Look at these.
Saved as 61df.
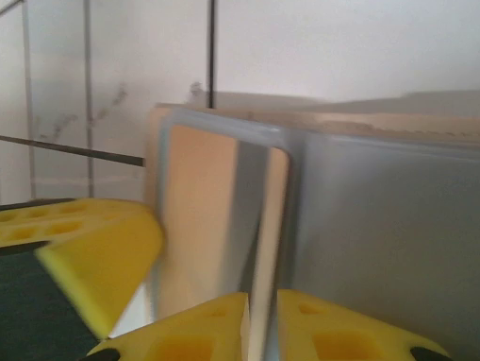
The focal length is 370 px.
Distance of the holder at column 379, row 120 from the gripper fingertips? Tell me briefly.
My estimate: 2 in.
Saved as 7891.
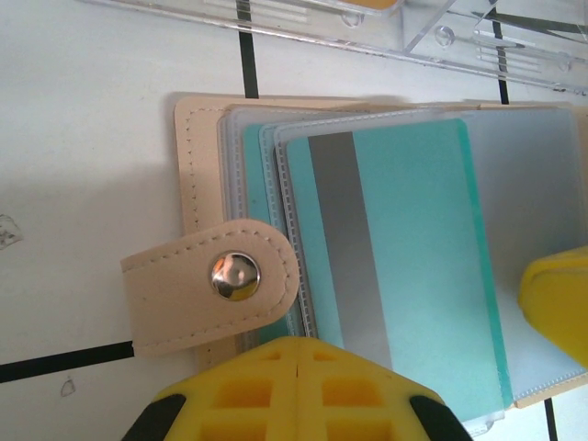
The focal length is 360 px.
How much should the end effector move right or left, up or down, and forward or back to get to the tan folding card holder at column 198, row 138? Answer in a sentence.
Travel 1 in to the left, 2 in up and 1 in forward.
